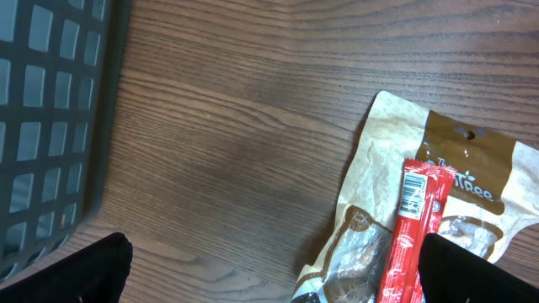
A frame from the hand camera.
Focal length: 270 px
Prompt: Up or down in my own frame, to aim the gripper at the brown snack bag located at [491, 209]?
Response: down

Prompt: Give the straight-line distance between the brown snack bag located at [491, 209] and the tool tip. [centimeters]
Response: 20.0

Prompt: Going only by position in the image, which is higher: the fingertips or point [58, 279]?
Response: the fingertips

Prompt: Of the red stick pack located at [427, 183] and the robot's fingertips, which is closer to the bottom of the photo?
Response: the robot's fingertips

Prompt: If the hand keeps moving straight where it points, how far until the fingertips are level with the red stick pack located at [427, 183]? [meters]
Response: 0.099

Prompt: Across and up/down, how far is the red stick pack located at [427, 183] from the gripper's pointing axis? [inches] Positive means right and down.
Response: (4.6, 1.4)

